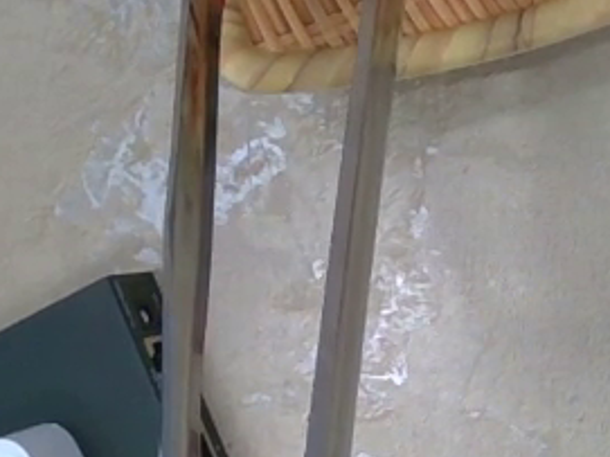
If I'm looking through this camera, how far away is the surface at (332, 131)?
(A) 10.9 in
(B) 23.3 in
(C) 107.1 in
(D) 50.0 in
A
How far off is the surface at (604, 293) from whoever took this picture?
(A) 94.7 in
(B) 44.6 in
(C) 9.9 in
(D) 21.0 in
C
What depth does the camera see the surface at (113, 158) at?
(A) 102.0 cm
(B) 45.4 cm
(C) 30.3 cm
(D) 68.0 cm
C
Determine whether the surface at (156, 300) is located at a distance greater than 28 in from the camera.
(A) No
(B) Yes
A
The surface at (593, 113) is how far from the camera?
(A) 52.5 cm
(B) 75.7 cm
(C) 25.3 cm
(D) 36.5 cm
C
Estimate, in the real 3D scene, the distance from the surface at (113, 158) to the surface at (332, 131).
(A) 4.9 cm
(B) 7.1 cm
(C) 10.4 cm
B
